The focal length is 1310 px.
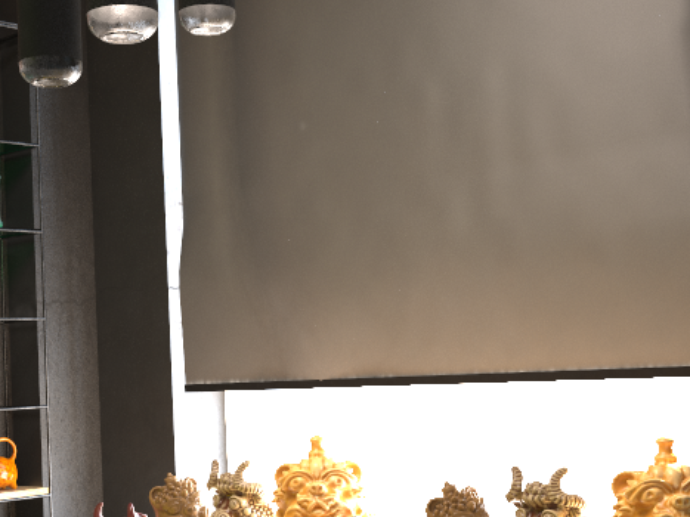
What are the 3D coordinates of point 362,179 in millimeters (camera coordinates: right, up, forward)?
(59, 266, 4422)

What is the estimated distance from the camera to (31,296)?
509 centimetres

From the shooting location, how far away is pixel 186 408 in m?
5.04

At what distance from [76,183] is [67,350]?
0.68 metres

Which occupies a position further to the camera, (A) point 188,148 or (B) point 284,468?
(A) point 188,148

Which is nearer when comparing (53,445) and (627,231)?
(627,231)

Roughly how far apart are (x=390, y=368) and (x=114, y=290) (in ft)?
4.66

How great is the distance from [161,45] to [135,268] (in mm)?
882

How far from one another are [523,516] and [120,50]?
2.84 metres

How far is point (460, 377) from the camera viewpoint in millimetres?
4147

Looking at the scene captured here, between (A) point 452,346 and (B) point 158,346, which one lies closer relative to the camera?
(A) point 452,346

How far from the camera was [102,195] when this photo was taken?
17.4 ft

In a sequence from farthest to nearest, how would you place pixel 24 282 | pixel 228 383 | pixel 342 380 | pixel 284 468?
1. pixel 24 282
2. pixel 228 383
3. pixel 342 380
4. pixel 284 468

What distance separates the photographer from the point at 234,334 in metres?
4.78

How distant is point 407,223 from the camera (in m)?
4.29

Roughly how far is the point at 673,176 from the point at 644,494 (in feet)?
3.60

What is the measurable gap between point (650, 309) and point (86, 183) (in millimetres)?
2531

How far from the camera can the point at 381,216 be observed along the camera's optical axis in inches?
172

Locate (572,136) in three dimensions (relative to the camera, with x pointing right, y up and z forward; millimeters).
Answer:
(675, 362, 3920)

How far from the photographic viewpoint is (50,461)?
4.94 meters

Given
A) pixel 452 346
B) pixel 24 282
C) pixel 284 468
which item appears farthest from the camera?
pixel 24 282

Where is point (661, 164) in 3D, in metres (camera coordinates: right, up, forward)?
(0.89, 0.26, 3.73)

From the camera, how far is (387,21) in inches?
172
